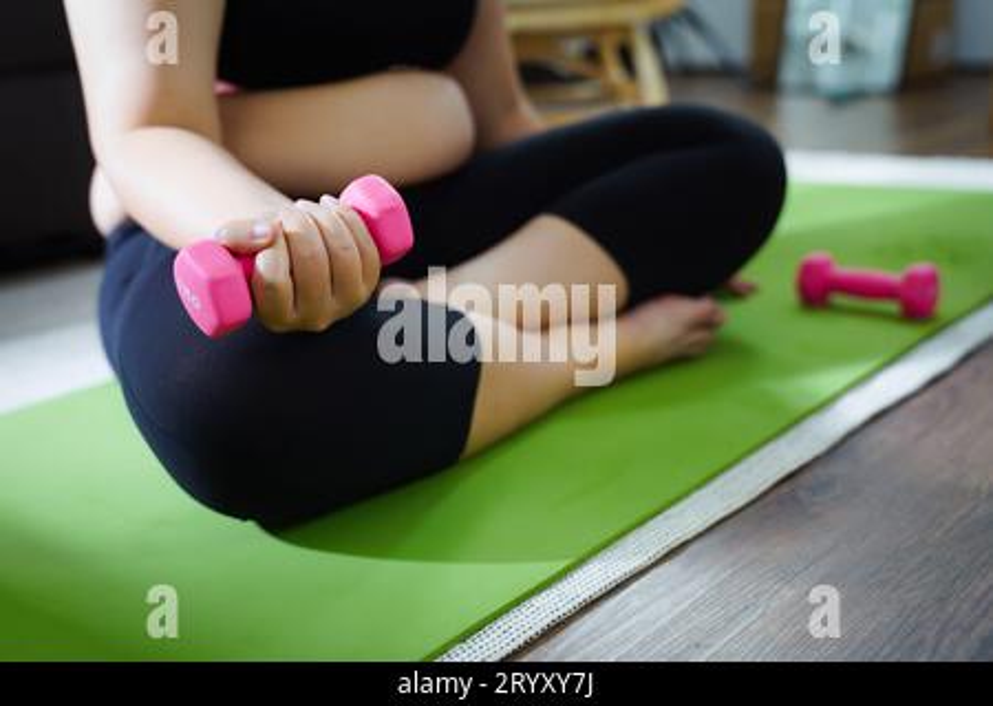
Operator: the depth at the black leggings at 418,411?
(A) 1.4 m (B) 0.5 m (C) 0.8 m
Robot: A
